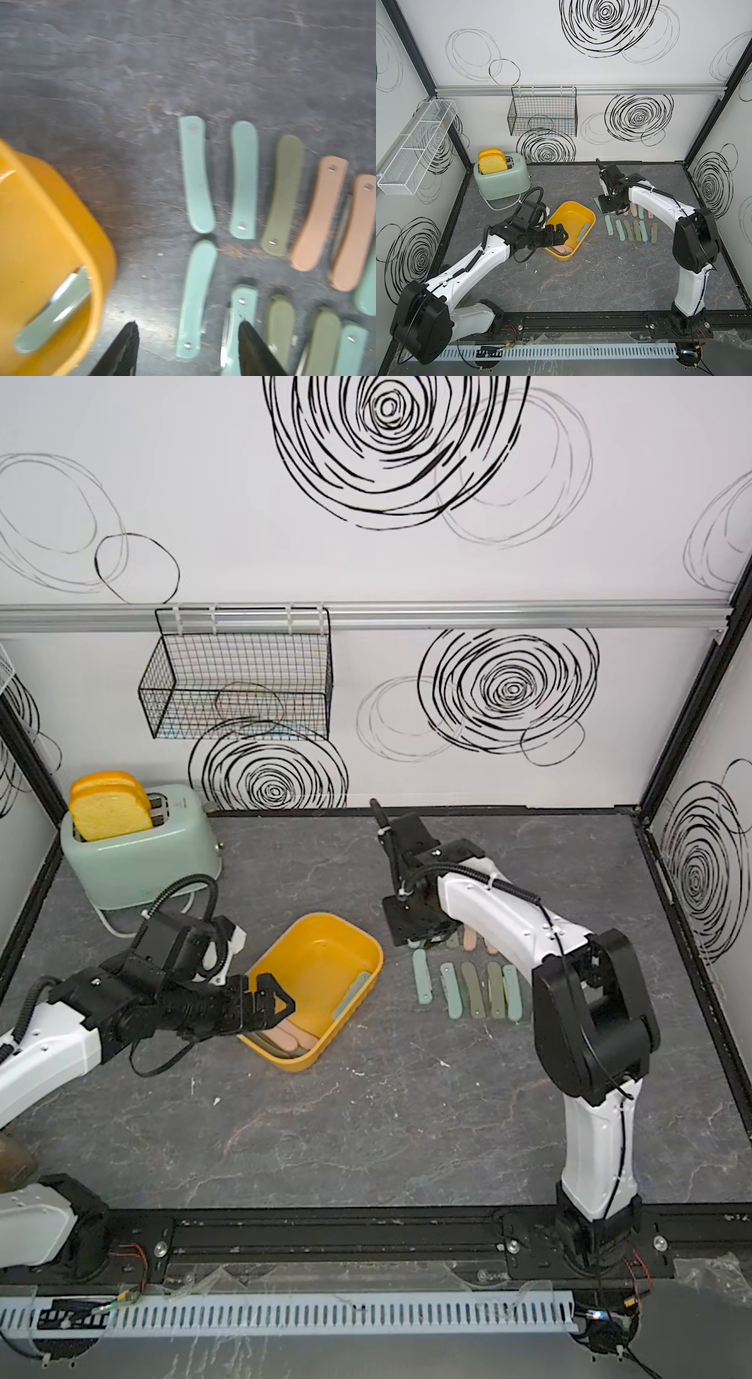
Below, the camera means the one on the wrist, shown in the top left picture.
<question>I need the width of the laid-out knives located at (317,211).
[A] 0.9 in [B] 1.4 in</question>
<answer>[A] 0.9 in</answer>
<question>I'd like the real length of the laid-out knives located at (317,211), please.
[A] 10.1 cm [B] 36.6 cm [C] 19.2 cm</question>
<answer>[A] 10.1 cm</answer>
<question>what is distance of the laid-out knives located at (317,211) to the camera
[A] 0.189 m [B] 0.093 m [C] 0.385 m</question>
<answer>[A] 0.189 m</answer>
